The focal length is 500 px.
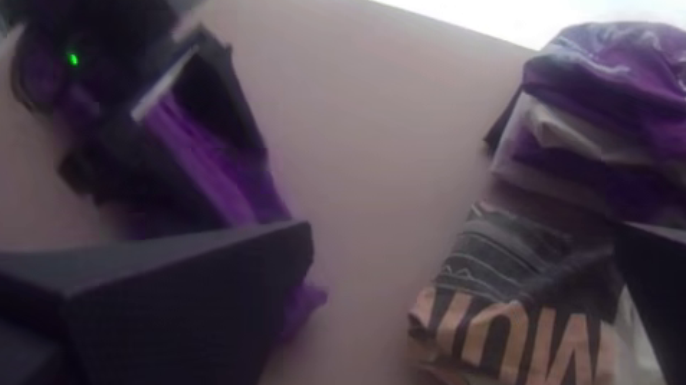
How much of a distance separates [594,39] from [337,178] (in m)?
0.322

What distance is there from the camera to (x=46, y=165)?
59.6 centimetres

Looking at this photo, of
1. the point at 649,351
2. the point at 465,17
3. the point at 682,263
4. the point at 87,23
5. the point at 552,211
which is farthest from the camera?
the point at 465,17

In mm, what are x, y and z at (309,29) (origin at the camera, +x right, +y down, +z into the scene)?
(-54, -234, 695)

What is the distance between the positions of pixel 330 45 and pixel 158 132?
0.456 metres

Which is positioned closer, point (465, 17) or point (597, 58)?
point (597, 58)

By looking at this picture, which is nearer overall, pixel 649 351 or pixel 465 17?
pixel 649 351

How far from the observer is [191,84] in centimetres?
32.8

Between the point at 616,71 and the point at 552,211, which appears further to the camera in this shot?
the point at 552,211

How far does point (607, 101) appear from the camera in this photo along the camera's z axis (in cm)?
40.4

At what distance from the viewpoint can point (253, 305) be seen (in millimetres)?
90

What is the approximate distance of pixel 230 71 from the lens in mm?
326

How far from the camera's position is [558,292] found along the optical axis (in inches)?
14.87

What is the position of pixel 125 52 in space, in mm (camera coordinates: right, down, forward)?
(-126, -71, 252)

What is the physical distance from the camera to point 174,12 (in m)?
0.240

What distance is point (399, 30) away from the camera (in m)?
0.681

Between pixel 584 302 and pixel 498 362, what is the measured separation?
0.295 ft

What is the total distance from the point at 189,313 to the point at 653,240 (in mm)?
83

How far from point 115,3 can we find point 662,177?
472 mm

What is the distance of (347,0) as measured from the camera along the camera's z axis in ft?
2.390

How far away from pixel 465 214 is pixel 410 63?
9.36 inches

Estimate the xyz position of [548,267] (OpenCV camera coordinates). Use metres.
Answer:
(0.181, 0.073, 0.416)

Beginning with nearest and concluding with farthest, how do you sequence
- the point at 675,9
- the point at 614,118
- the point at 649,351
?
the point at 649,351
the point at 614,118
the point at 675,9
